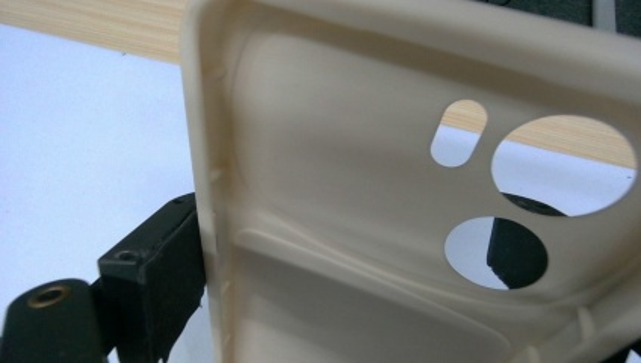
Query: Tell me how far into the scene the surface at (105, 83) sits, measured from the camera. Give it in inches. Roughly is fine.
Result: approx. 9 inches
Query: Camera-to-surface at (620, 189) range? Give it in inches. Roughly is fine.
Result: approx. 8 inches
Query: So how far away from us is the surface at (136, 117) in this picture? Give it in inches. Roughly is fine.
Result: approx. 9 inches
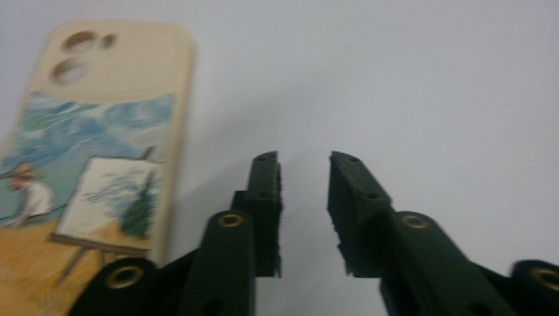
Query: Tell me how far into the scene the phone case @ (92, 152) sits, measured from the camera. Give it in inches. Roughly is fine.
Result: approx. 5 inches
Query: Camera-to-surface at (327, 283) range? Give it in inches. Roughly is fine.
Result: approx. 5 inches
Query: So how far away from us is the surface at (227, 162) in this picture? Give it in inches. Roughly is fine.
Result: approx. 6 inches
